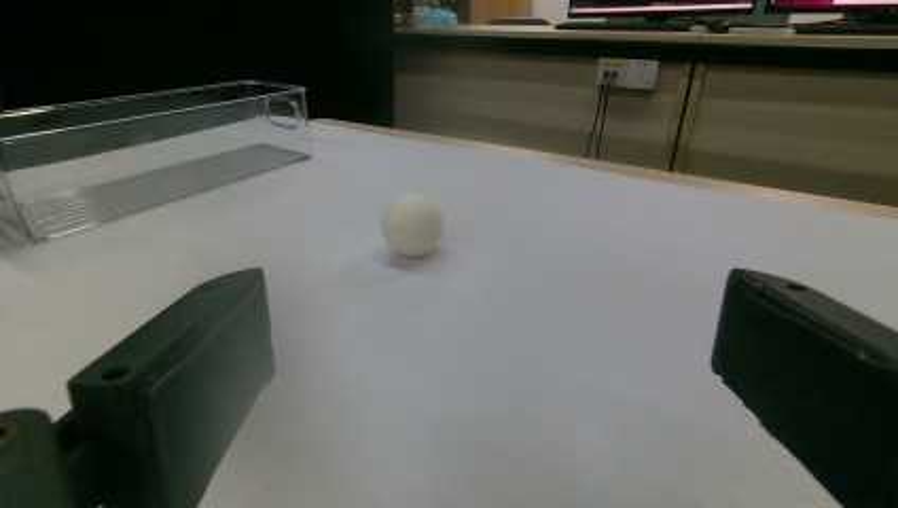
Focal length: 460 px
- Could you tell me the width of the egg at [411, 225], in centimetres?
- About 3.8 cm
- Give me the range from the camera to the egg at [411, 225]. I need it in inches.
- About 11.0 in
